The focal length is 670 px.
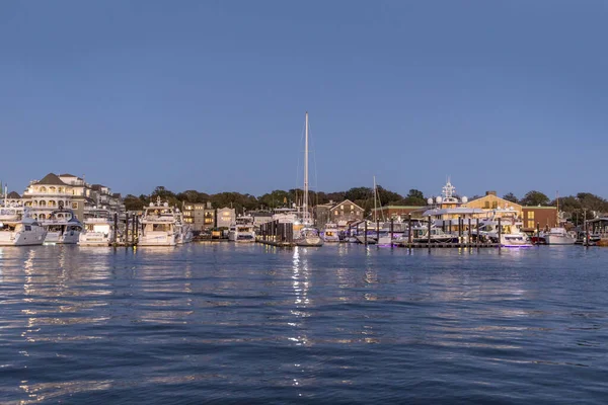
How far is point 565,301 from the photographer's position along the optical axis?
29359 mm

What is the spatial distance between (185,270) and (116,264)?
32.1ft

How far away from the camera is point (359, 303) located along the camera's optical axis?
27828mm

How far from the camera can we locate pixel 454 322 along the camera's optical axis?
22562mm

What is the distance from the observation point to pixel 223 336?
19.6 meters

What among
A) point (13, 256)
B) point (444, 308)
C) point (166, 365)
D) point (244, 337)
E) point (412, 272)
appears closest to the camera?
point (166, 365)

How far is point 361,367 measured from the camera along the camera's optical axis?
15844 millimetres

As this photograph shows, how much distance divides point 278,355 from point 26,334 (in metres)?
8.07

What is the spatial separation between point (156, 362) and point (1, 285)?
22.3 m

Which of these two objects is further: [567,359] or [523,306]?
[523,306]

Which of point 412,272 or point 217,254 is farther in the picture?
point 217,254

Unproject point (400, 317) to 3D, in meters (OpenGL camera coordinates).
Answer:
(3.45, -4.10, -23.73)

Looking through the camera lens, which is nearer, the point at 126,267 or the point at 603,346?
the point at 603,346

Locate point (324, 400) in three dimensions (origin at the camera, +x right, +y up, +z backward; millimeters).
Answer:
(407, -3882, -13055)

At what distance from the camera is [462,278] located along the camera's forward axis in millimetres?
40688

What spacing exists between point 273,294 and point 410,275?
14.5 meters

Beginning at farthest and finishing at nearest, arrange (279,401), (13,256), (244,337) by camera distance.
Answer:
(13,256) > (244,337) > (279,401)

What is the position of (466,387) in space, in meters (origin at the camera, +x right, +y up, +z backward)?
(3.42, -3.89, -14.02)

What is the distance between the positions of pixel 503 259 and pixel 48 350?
5538 cm

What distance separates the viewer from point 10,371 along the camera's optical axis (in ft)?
50.1

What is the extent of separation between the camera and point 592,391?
13.8 metres

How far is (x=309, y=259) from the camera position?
63.1 meters

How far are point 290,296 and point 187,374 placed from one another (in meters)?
15.6
